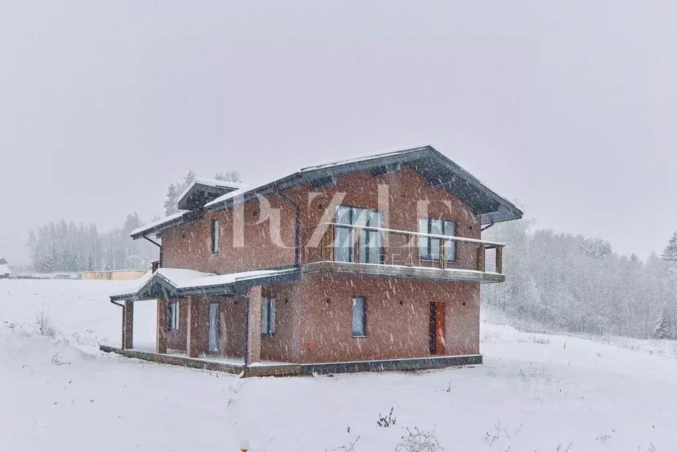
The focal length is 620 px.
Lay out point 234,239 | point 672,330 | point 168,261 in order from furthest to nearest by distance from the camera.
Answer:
point 672,330 → point 168,261 → point 234,239

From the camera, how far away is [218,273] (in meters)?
22.5

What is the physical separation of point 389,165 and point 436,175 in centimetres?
233

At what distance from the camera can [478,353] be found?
22656mm

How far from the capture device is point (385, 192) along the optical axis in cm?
2033

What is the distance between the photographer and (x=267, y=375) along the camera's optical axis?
16391mm

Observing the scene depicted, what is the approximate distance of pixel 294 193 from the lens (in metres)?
18.5

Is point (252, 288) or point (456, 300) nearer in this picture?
point (252, 288)

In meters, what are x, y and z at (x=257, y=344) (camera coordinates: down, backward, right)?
(3.24, -16.89, -2.21)

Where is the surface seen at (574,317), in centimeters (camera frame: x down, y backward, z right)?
(929, -6234, 2387)

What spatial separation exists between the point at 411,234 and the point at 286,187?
13.5ft

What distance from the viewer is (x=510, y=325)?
46.8 metres

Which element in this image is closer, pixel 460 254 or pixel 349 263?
pixel 349 263

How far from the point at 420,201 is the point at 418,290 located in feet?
10.1

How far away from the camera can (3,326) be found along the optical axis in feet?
95.2

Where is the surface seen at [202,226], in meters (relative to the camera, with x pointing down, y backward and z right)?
(0.03, -24.20, -5.32)

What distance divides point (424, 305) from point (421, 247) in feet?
6.51

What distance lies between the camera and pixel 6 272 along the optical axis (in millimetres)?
59438

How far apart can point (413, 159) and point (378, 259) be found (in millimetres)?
3577

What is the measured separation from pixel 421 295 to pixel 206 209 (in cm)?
868

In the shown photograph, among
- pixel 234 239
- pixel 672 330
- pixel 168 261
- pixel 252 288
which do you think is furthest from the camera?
pixel 672 330

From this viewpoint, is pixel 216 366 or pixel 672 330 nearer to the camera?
pixel 216 366

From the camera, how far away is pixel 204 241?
78.8ft
